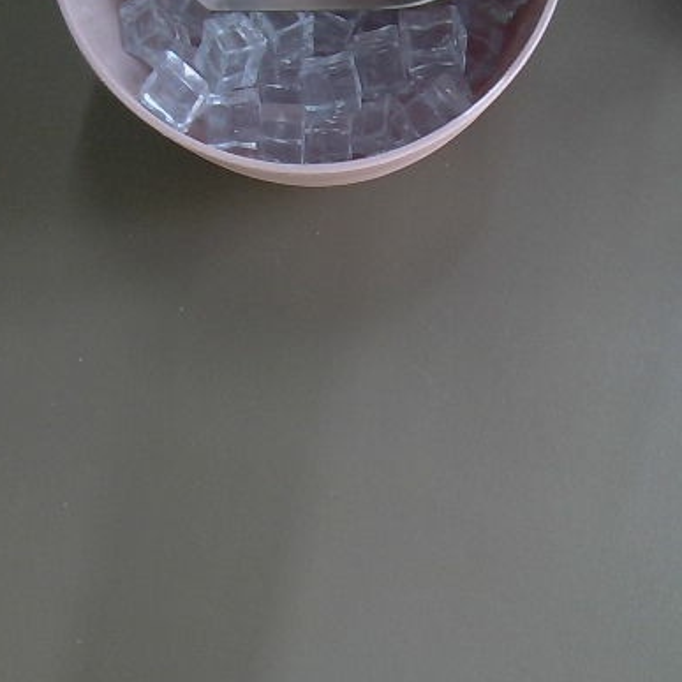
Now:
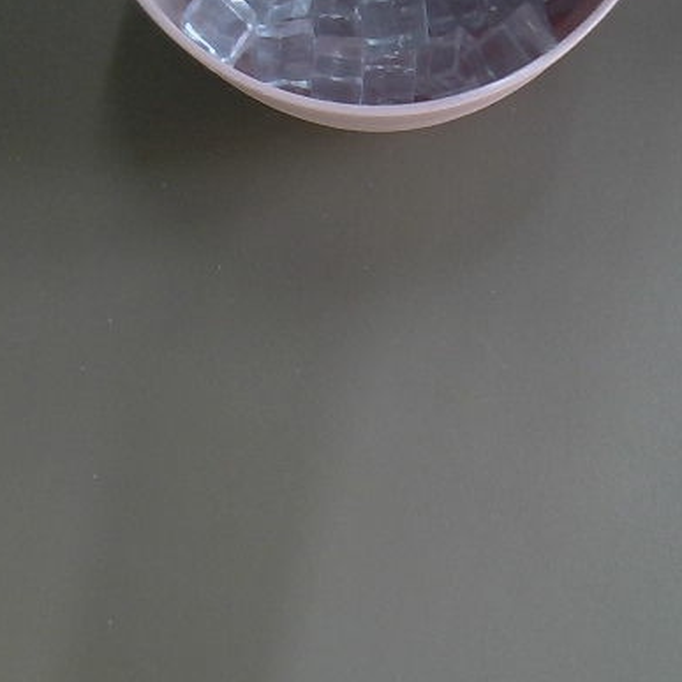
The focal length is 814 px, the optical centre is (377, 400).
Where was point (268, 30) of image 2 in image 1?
[219, 99]
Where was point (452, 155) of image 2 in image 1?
[391, 206]
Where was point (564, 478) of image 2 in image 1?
[500, 498]
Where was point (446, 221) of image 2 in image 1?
[387, 265]
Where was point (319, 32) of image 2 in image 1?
[265, 100]
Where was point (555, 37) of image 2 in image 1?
[472, 100]
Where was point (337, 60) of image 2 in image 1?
[280, 124]
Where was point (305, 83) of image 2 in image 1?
[253, 145]
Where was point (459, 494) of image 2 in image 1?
[402, 514]
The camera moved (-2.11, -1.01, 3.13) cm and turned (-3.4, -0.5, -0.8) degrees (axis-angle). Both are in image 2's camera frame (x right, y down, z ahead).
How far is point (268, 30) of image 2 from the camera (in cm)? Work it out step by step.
In image 1: (219, 99)
Lens distortion: small
With the camera's turn undone = (219, 99) rotated by (3.4, 0.5, 0.8) degrees = (227, 41)
Parallax in x = 227 - 268 = -41 px
Pixels from centre = 227 - 377 = -150 px
Depth = (focal length * move right - pixels from centre * move ahead) / parallax = (814 * (-2.11) - (-150) * 3.13) / (-41) = (-1717.54 - (-469.5)) / (-41) = -1248.04 / (-41) = 30.4 cm
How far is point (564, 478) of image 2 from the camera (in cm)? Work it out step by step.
In image 1: (500, 498)
Lens distortion: small
With the camera's turn undone = (500, 498) rotated by (3.4, 0.5, 0.8) degrees = (506, 451)
Parallax in x = 506 - 564 = -58 px
Pixels from centre = 506 - 377 = 129 px
Depth = (focal length * move right - pixels from centre * move ahead) / parallax = (814 * (-2.11) - 129 * 3.13) / (-58) = (-1717.54 - 403.77) / (-58) = -2121.31 / (-58) = 36.6 cm
